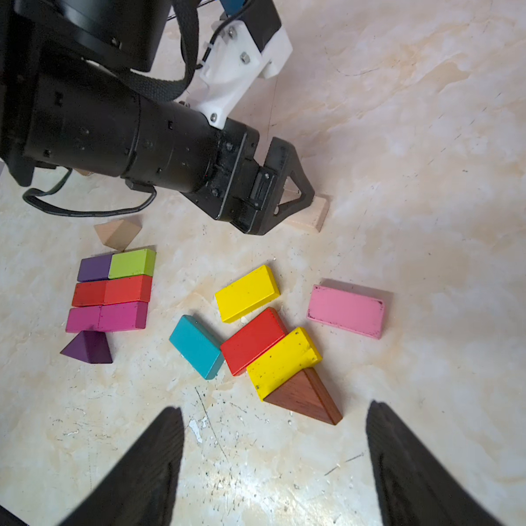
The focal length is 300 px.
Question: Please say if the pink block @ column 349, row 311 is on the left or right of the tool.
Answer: right

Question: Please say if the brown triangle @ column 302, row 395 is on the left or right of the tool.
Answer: right

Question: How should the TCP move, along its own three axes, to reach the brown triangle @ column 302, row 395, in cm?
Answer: right: 2.1 cm, down: 10.5 cm, forward: 9.5 cm

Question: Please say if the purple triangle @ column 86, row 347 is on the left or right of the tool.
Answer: left

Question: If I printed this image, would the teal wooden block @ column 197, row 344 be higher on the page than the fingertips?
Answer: yes

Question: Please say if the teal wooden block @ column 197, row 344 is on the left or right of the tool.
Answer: left

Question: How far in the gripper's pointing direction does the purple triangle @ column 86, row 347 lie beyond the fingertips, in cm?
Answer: 18.9 cm

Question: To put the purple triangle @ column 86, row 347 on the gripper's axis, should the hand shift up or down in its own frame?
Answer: down

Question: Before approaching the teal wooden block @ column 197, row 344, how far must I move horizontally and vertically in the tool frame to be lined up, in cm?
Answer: left: 7.7 cm, down: 11.9 cm

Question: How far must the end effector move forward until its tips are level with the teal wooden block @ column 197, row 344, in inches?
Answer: 6.4 in

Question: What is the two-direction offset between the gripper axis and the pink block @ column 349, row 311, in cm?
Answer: right: 6.2 cm, down: 6.3 cm

